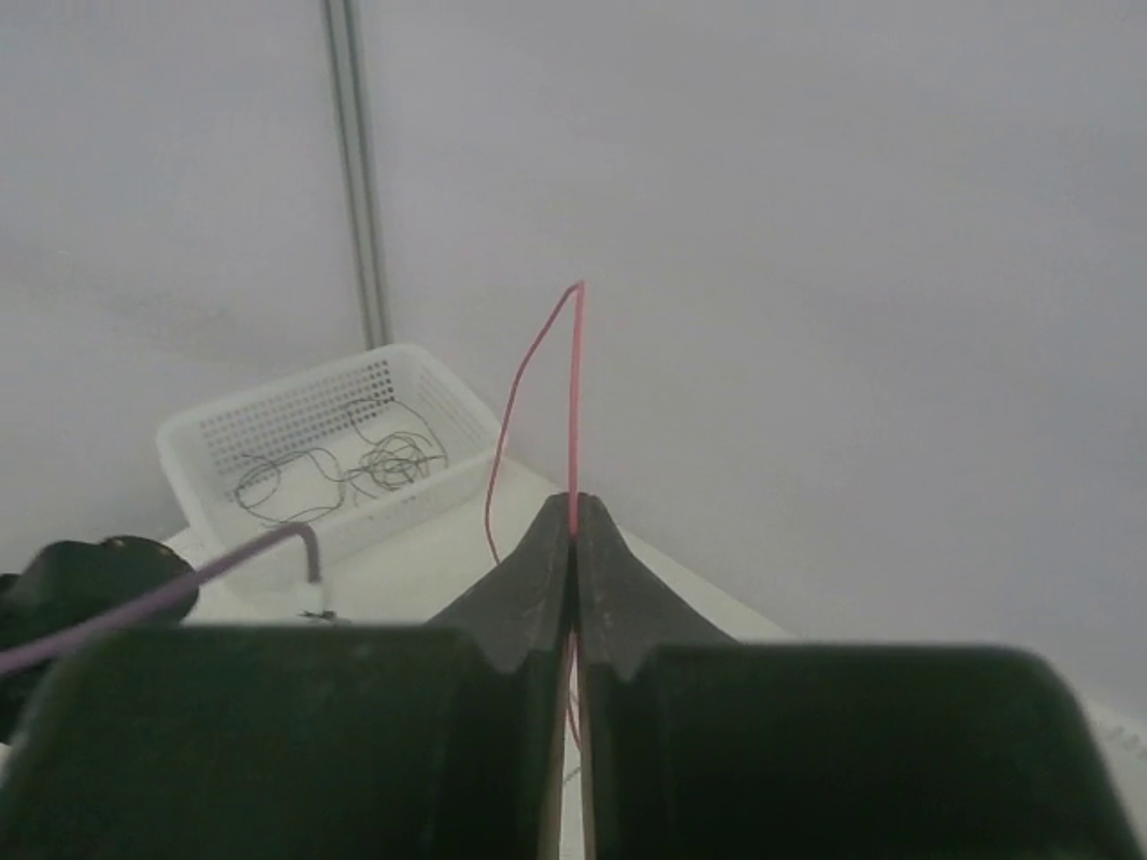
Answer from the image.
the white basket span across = 35.5 centimeters
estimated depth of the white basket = 90.2 centimeters
